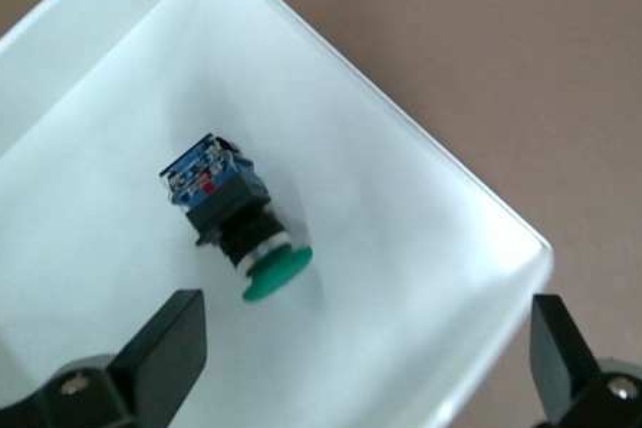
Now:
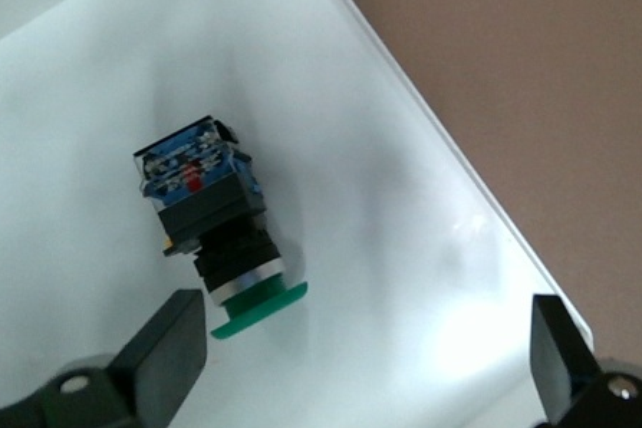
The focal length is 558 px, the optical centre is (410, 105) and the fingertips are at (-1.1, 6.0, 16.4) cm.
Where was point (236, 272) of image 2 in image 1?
[252, 245]
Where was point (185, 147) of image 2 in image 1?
[196, 160]
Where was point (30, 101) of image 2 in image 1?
[75, 153]
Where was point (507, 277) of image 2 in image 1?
[490, 228]
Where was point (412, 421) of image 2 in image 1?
[422, 342]
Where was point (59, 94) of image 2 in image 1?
[95, 142]
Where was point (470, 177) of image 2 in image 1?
[445, 157]
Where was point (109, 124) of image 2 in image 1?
[137, 157]
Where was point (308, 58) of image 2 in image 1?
[283, 76]
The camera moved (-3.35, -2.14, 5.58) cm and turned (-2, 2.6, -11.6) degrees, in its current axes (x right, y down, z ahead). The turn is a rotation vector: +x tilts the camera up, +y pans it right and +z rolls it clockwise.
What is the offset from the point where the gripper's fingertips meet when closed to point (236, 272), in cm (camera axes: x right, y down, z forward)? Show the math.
Match in image 1: (252, 245)
Lens distortion: small
Without the rotation = (252, 245) rotated by (2, -2.6, 11.6) degrees = (202, 189)
Shift in y = 189 - 272 = -83 px
Pixels from centre = 189 - 105 = 84 px
Depth = (focal length × move down - pixels from centre × move ahead) / shift = (558 × (-2.14) - 84 × 5.58) / (-83) = (-1194.12 - 468.72) / (-83) = -1662.84 / (-83) = 20.0 cm
Right of the camera = (x - centre x) × depth / focal length = (236 - 410) × 20.0 / 558 = -6.2 cm
Down from the camera = (y - centre y) × depth / focal length = (272 - 105) × 20.0 / 558 = 6.0 cm
Offset = (right, down, depth) - fingertips = (-6.2, 6.0, 20.0) - (-1.1, 6.0, 16.4) = (-5.1, 0.0, 3.6) cm
If I closed now, would that point be between the fingertips? no
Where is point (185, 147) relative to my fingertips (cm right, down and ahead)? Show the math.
Match in image 1: (196, 160)
Lens distortion: small
Without the rotation = (196, 160) rotated by (2, -2.6, 11.6) degrees = (162, 94)
Shift in y = 94 - 147 = -53 px
Pixels from centre = 94 - 105 = -11 px
Depth = (focal length × move down - pixels from centre × move ahead) / shift = (558 × (-2.14) - (-11) × 5.58) / (-53) = (-1194.12 - (-61.38)) / (-53) = -1132.74 / (-53) = 21.4 cm
Right of the camera = (x - centre x) × depth / focal length = (185 - 410) × 21.4 / 558 = -8.6 cm
Down from the camera = (y - centre y) × depth / focal length = (147 - 105) × 21.4 / 558 = 1.6 cm
Offset = (right, down, depth) - fingertips = (-8.6, 1.6, 21.4) - (-1.1, 6.0, 16.4) = (-7.5, -4.4, 5.0) cm
If I closed now, would that point be between the fingertips? no
